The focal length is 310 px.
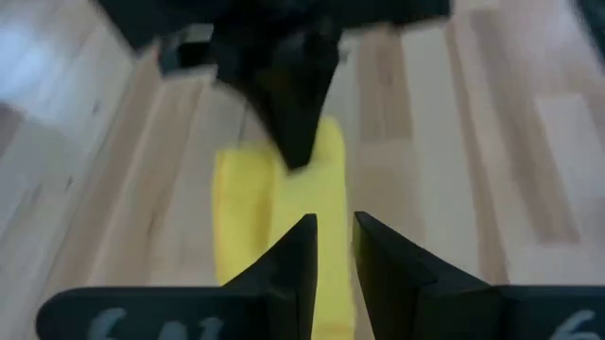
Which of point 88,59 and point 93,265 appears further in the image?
point 88,59

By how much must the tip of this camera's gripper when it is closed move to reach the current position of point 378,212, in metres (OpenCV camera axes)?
(0.038, 0.007, 0.092)

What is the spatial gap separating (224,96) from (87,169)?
5.05 inches

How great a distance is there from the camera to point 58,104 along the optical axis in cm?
29.3

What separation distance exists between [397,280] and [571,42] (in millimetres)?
291

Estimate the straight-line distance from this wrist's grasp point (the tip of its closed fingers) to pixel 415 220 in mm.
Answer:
106

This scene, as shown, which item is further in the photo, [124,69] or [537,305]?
[124,69]

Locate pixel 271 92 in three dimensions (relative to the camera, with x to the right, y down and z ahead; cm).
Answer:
(-1.9, -4.5, 17.1)

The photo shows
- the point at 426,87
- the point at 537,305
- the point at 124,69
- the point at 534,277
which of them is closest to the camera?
the point at 537,305

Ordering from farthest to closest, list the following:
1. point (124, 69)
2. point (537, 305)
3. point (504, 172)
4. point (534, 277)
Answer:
point (124, 69) > point (504, 172) > point (534, 277) > point (537, 305)

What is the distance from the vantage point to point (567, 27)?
0.820ft

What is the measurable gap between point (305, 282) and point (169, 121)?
23.9cm

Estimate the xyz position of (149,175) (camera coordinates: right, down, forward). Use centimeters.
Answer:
(-12.3, 0.2, 24.0)

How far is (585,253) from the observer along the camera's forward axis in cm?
17.5

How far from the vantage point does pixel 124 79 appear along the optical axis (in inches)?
11.61

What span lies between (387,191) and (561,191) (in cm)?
10.8

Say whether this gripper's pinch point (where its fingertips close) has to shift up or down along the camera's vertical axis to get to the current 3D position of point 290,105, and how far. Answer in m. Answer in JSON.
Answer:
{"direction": "up", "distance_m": 0.059}

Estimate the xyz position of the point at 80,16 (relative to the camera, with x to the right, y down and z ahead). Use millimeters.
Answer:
(-264, -185, 356)

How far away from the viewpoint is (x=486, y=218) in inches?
7.51

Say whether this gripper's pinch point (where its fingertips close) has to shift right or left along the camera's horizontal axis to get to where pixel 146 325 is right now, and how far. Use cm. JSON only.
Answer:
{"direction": "left", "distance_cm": 2.9}

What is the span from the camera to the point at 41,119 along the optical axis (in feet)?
0.939

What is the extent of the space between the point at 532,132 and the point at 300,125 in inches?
6.48

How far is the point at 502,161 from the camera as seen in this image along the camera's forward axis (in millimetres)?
206

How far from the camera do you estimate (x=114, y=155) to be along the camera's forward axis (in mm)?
254

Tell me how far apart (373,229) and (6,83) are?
0.419 meters

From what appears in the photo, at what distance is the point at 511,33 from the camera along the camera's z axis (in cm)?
25.5

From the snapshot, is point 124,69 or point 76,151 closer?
point 76,151
